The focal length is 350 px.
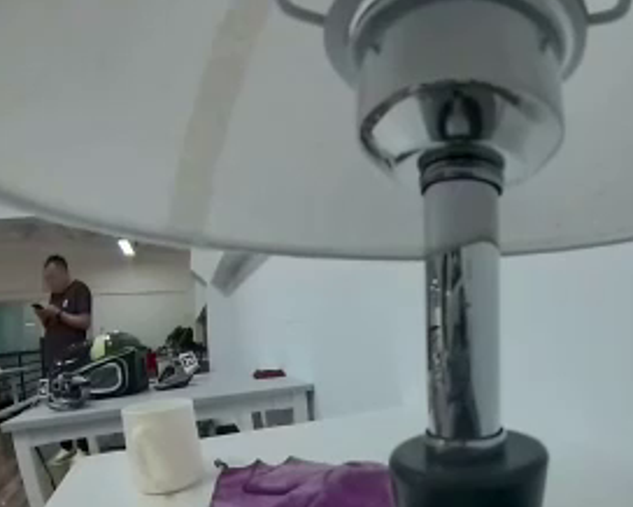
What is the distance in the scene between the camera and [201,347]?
4.557 meters

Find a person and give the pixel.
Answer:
[66,310]

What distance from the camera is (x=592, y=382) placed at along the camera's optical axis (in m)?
0.283

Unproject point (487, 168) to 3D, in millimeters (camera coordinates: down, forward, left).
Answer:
(-22, 77, -37)

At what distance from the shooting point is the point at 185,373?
154.5 centimetres

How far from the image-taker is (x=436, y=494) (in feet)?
0.192

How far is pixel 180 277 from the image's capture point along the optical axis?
5.198 metres

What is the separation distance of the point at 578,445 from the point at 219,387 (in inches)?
48.61

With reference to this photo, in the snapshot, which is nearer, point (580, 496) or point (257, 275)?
point (580, 496)

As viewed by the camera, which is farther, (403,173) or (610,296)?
(610,296)

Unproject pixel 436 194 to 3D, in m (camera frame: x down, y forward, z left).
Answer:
(-0.015, 0.081, -0.026)

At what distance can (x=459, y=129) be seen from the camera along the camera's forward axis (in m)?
0.075

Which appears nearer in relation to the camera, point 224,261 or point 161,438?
point 161,438

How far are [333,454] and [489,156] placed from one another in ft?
1.417

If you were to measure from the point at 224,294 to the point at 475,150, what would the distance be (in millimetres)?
3371

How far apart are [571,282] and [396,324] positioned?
413mm

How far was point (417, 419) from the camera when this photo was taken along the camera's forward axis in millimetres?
529

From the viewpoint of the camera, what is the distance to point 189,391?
4.059 ft

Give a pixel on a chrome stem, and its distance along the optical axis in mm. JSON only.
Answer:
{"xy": [454, 333], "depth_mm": 71}
